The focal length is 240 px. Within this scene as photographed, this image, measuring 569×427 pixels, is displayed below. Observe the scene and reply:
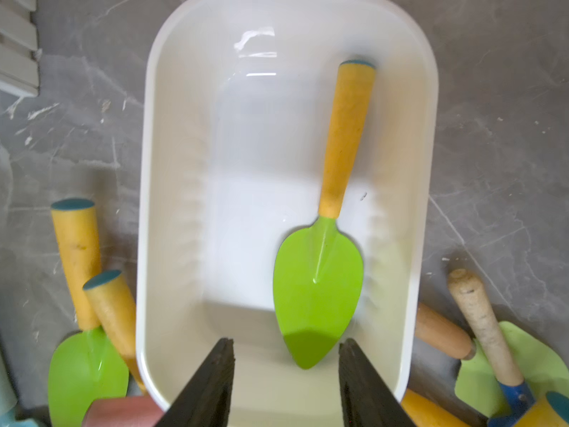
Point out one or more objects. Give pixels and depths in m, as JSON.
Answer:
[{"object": "yellow handle", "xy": [346, 139], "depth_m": 0.167}]

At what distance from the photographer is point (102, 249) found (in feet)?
0.69

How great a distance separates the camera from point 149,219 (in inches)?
6.03

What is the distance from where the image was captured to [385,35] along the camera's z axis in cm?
14.3

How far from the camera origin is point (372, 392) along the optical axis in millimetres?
68

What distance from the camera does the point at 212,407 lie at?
0.229ft

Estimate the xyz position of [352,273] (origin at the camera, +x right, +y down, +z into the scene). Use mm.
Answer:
(55, 45, 195)

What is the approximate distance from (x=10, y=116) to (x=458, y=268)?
407 millimetres

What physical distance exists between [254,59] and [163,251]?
153 millimetres

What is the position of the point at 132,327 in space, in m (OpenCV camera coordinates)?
(-0.124, 0.086, 0.192)

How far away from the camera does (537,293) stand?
0.21 m

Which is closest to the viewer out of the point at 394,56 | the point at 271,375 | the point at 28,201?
the point at 394,56

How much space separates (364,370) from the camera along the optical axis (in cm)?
7.6

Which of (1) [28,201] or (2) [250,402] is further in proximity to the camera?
(1) [28,201]

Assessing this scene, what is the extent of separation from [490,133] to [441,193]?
0.06m

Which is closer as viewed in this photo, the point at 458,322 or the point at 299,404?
the point at 299,404

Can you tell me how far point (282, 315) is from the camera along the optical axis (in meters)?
0.19

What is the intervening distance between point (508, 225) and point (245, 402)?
0.24 metres
